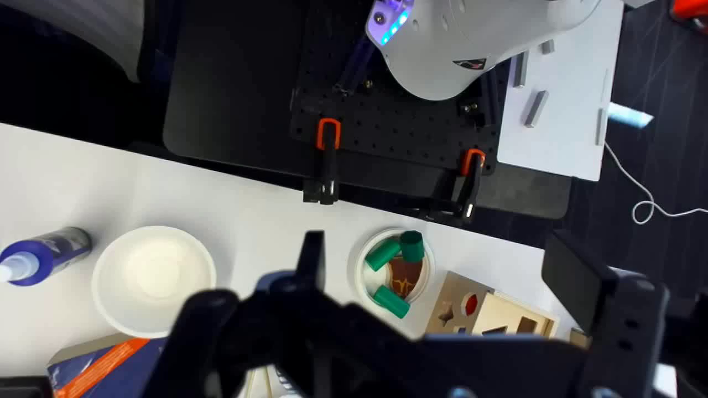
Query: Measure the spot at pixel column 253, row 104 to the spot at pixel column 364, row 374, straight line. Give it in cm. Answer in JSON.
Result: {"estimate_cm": 47.5}
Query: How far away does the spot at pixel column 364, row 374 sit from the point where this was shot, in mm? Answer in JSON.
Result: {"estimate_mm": 81}
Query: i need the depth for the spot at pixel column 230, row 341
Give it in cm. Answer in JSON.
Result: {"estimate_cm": 9.7}
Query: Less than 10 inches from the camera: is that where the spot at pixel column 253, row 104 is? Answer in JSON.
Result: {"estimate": false}
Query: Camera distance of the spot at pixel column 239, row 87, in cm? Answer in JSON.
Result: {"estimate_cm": 50.4}
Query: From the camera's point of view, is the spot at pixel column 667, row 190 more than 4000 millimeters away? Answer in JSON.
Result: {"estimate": false}
